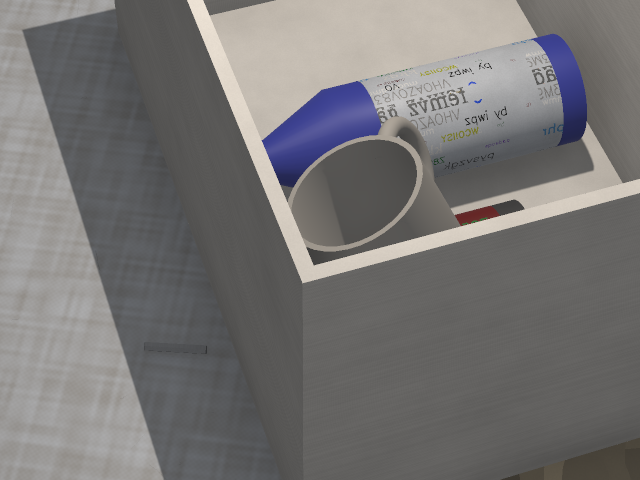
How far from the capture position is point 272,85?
1.011 meters

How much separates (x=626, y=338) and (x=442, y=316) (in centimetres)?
11.7

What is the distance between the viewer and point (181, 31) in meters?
0.788

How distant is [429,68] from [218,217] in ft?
0.593

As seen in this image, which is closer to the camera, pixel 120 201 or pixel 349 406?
pixel 349 406

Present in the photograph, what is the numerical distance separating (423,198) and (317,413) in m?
0.118

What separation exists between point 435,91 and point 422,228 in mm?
164

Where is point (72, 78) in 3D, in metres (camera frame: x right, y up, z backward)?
(-0.155, 0.101, -1.018)

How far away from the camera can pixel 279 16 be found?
1.049 meters

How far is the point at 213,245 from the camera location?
2.852 ft

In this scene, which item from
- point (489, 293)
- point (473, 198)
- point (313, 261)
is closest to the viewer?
point (489, 293)

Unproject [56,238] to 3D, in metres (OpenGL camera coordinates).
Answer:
(-0.153, 0.001, -0.940)

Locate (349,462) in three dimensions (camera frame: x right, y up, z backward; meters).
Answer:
(0.014, -0.107, -0.778)

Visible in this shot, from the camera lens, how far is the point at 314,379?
70.9 cm

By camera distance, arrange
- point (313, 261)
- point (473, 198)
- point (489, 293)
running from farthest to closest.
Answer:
point (473, 198)
point (313, 261)
point (489, 293)

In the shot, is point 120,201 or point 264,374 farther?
point 120,201

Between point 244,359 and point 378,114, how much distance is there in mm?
160

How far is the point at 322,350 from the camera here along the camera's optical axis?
2.274 ft

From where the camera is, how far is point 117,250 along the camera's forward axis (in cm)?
93.5

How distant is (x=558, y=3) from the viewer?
0.990 meters

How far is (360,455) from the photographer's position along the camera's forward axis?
77.6cm

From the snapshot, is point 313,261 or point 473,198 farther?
point 473,198

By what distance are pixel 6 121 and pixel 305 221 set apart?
266 millimetres
